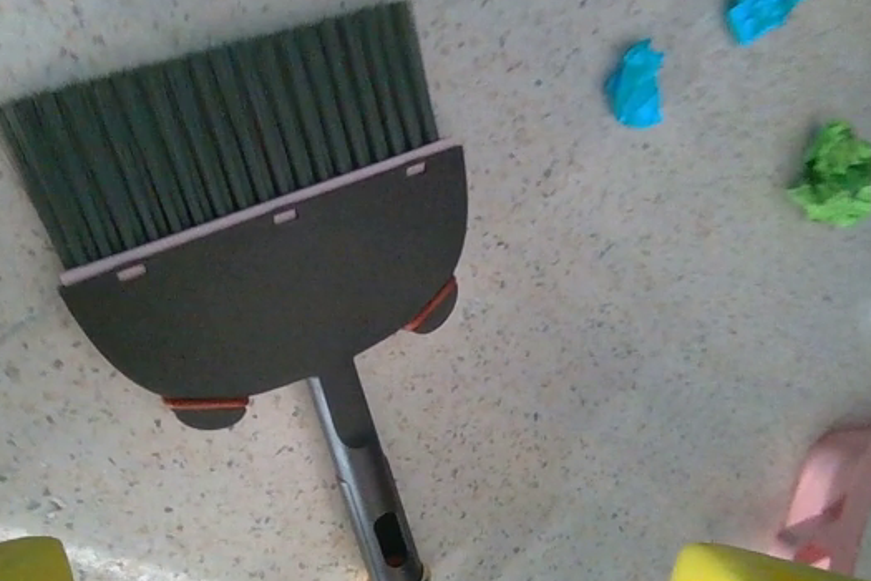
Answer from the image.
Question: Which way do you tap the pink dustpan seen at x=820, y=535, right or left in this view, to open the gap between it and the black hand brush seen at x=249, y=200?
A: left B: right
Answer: B

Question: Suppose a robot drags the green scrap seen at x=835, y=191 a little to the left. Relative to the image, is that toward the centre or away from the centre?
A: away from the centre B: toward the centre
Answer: B

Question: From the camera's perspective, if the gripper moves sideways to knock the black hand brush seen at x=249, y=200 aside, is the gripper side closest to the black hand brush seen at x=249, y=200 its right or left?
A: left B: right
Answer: A

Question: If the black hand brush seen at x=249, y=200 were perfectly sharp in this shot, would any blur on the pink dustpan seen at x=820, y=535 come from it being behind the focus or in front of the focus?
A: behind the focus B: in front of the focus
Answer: A

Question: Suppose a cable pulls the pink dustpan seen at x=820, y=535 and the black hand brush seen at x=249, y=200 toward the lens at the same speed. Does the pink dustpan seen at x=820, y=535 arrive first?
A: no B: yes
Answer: A

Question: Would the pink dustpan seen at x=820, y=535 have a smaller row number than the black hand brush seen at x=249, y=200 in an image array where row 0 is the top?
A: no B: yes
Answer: A

